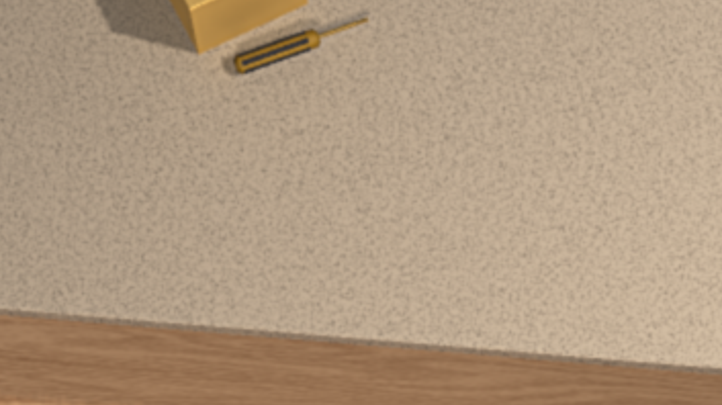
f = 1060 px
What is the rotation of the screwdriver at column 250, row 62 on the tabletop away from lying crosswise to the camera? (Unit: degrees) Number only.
22
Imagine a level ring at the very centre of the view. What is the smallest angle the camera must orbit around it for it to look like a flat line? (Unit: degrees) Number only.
72
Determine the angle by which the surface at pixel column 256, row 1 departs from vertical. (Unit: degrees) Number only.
0
